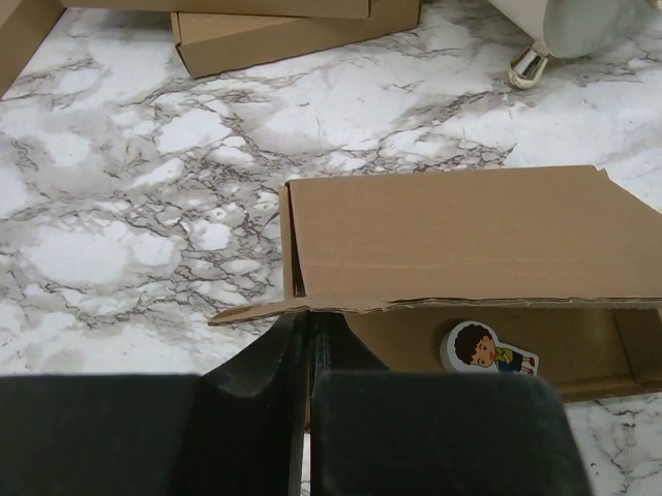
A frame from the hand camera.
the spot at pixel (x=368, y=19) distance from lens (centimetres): 33
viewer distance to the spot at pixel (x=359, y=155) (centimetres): 30
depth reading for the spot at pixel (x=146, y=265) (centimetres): 28
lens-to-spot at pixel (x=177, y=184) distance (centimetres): 30
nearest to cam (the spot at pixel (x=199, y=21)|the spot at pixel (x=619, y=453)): spot at pixel (x=619, y=453)
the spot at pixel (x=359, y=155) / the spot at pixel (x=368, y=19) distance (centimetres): 12
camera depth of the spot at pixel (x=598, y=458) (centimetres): 22
